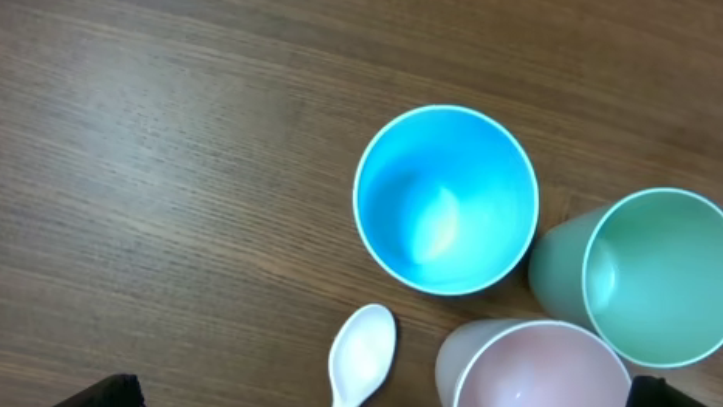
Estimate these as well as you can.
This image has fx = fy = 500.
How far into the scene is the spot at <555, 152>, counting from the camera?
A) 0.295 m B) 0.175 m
A)
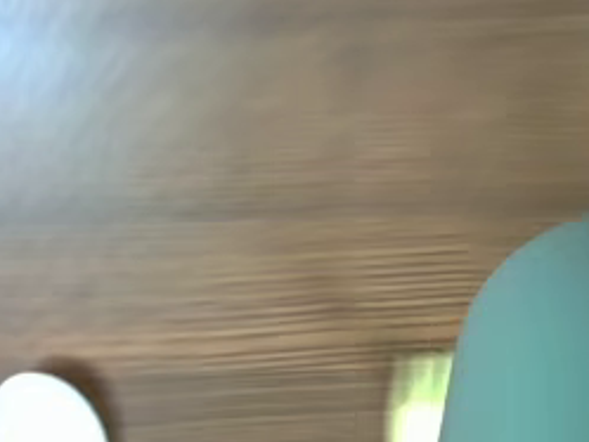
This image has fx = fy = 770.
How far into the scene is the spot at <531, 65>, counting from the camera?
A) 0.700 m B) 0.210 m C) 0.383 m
B)
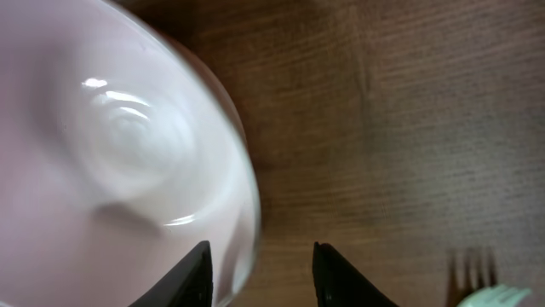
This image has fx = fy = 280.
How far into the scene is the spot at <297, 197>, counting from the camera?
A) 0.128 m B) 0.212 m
A)
